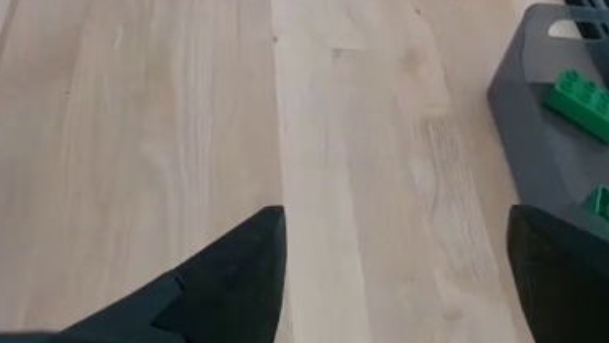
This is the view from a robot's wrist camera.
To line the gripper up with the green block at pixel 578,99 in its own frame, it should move 0.175 m right and 0.062 m down.
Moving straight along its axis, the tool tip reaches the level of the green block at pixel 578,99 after 0.302 m.
